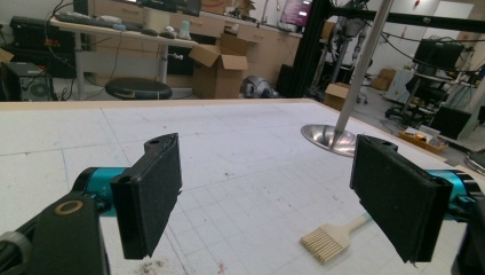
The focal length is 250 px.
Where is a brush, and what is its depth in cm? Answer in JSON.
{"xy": [333, 237], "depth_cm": 25.5}
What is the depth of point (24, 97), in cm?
139.1
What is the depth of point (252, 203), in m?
0.28
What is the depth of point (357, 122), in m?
0.69
